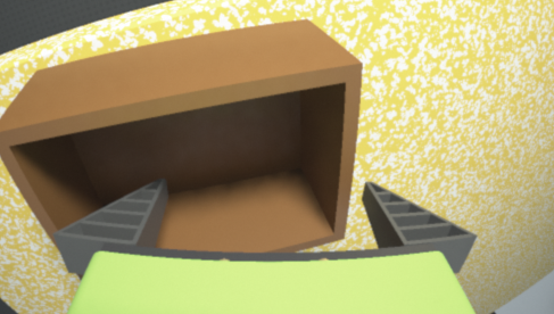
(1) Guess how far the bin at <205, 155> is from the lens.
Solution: The bin at <205, 155> sits 7.5 in from the camera.
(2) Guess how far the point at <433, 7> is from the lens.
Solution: The point at <433, 7> sits 6.8 in from the camera.
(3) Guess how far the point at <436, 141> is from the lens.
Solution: The point at <436, 141> sits 9.5 in from the camera.
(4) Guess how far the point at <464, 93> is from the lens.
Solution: The point at <464, 93> sits 8.7 in from the camera.
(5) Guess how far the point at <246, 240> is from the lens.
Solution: The point at <246, 240> sits 6.8 in from the camera.
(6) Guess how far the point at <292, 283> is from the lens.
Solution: The point at <292, 283> sits 4.2 in from the camera.
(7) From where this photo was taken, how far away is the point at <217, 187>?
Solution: Judging by eye, the point at <217, 187> is 8.0 in from the camera.
